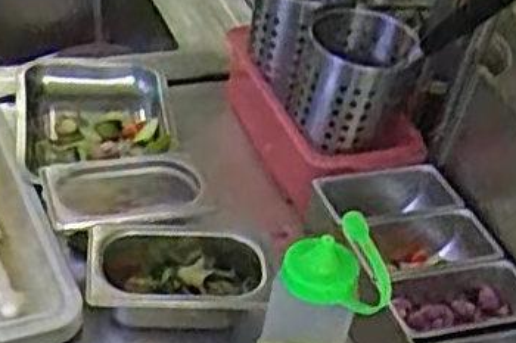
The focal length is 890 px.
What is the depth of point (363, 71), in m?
0.897
